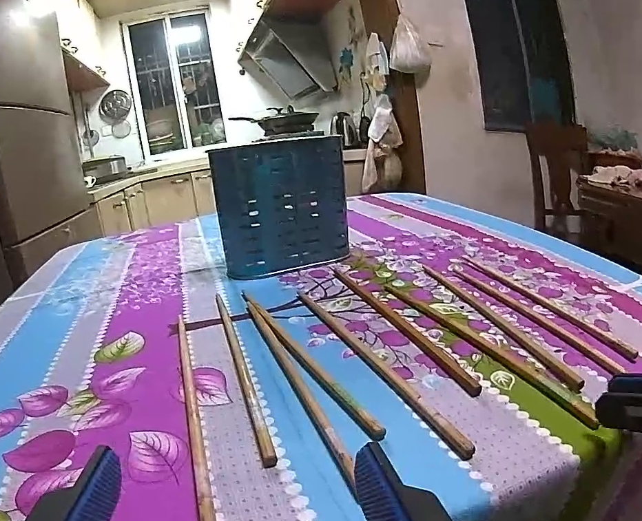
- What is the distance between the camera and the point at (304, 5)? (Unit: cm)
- 209.2 cm, roughly.
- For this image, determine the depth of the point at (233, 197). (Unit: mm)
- About 426 mm.
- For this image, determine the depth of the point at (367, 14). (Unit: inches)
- 68.8 in.
